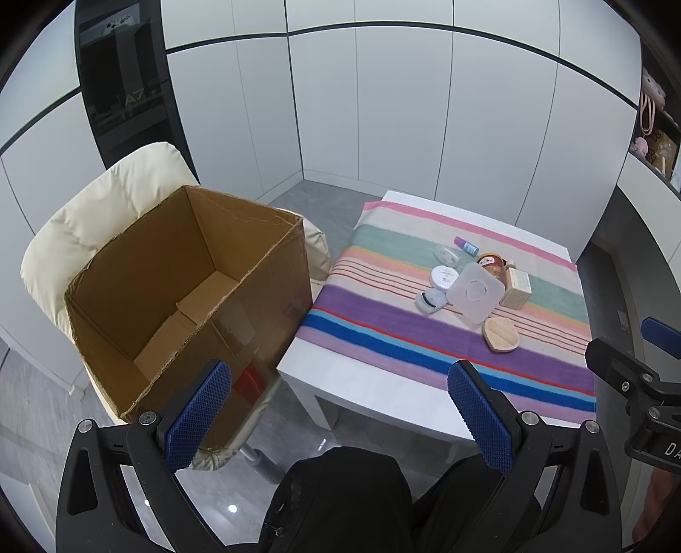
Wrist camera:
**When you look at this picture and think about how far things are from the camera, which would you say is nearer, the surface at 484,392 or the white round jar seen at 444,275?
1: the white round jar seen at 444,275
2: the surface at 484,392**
2

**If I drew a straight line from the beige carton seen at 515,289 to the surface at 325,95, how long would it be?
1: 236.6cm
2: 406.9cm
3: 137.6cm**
3

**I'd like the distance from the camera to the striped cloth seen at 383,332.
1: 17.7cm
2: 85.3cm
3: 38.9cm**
3

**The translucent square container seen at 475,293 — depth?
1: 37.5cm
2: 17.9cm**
1

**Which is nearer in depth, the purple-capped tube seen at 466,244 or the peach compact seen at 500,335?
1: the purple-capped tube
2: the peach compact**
2

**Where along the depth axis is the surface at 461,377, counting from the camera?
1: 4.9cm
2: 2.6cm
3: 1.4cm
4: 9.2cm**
4

